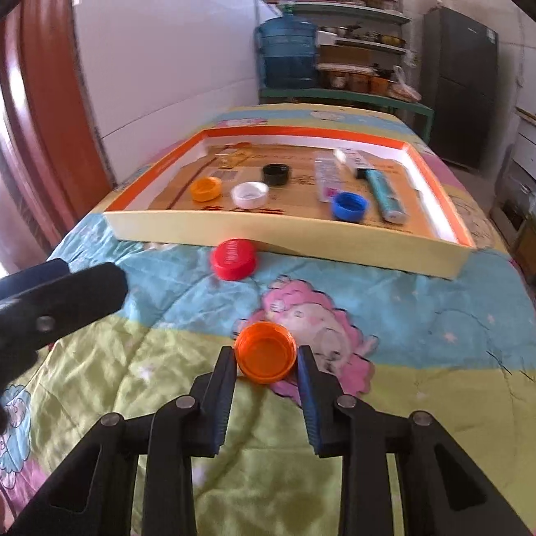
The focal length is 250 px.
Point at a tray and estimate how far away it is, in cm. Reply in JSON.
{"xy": [277, 234], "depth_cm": 16.6}
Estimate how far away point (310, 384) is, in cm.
8.8
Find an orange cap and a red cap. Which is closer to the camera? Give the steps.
Orange cap: at (265, 350), depth ~ 12.1 cm
Red cap: at (234, 259), depth ~ 16.3 cm
Comparison: 12.1 < 16.3
Closer to the camera: orange cap
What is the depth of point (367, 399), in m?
0.112
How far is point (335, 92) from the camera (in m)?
0.839
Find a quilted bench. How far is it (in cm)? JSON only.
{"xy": [414, 329], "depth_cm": 13.4}
